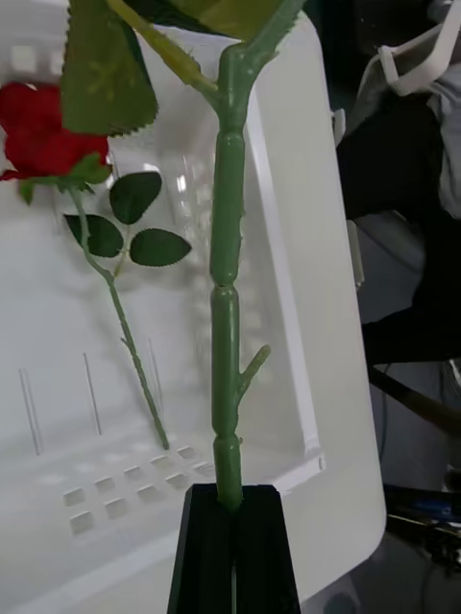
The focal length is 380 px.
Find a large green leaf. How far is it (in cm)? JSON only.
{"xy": [151, 246], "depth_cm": 31.7}
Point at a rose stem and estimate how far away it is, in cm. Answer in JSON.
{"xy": [228, 346], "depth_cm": 8.6}
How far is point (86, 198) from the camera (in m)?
0.334
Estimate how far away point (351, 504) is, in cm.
48.0
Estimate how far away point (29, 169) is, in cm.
27.6
